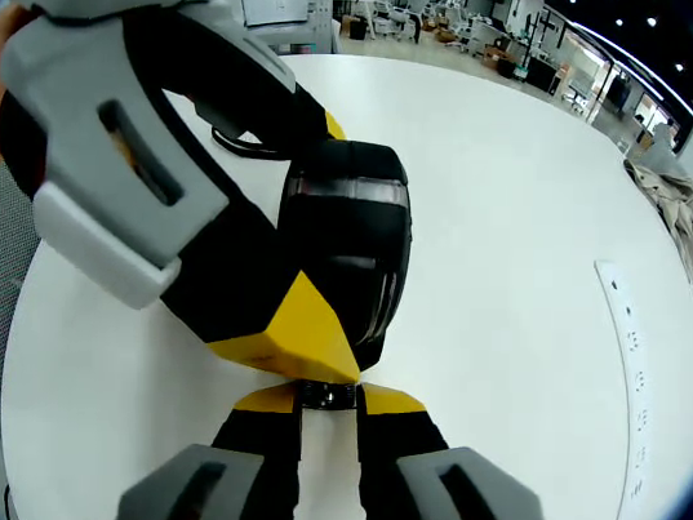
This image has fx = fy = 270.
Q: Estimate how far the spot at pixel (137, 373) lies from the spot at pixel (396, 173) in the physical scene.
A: About 6.6 inches.
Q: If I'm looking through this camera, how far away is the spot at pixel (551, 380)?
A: About 5.1 inches.
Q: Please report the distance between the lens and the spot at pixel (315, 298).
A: About 2.6 inches.
